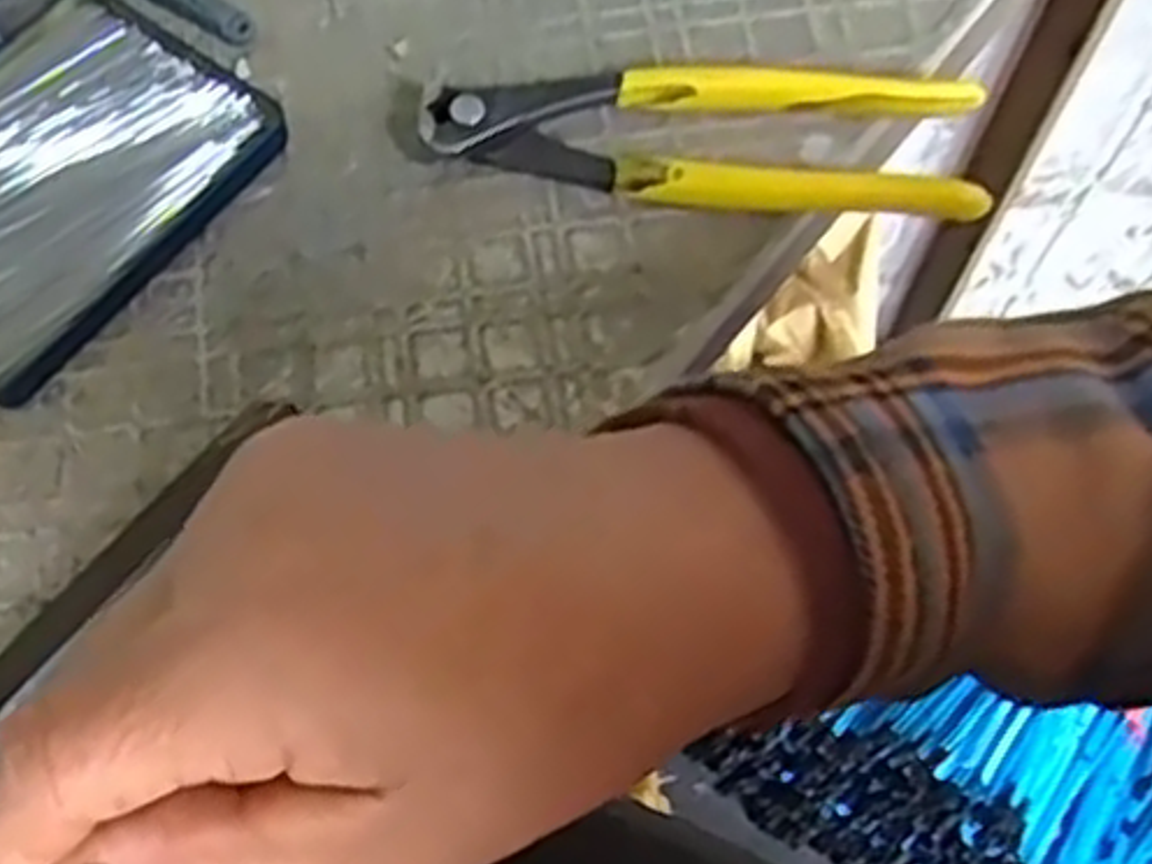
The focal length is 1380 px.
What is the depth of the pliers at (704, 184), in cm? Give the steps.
Opposite edges: (441, 156), (968, 180)
Real size across the line of sight ≈ 16.1 cm
Size in pixels = √((968 − 441)² + (180 − 156)²) = 528 px
Depth = focal length × real size / size in pixels = 1380 × 16.1 / 528 = 42.1 cm
